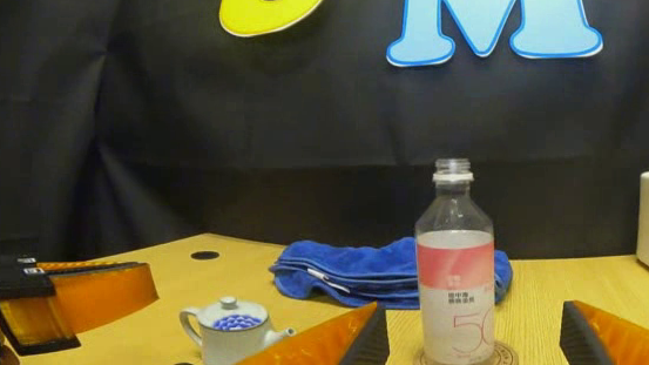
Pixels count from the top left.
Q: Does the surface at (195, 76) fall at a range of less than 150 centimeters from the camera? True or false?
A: True
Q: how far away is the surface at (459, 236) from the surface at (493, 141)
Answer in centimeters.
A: 36.4 centimeters
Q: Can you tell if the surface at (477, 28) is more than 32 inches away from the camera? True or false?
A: False
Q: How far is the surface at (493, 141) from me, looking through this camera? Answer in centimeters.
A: 54.2 centimeters
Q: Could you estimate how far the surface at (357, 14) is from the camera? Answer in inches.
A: 25.4 inches
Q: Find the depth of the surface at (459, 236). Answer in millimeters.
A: 243 millimeters
